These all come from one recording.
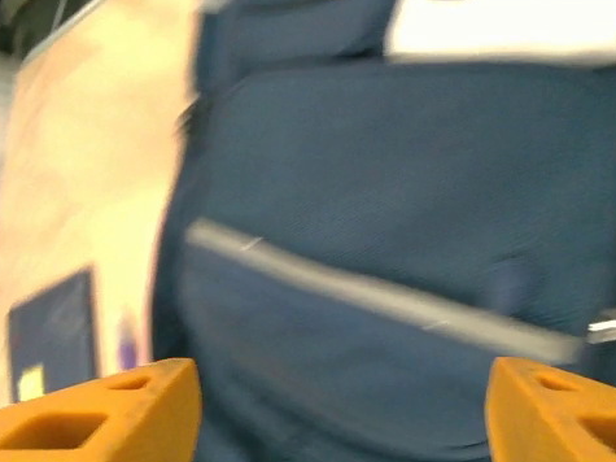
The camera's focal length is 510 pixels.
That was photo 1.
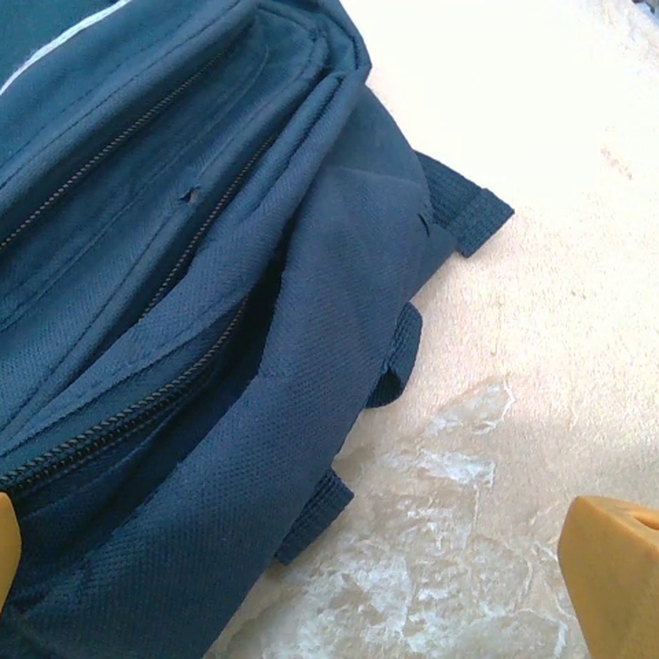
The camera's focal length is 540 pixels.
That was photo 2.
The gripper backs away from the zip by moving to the right.
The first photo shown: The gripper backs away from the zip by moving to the left.
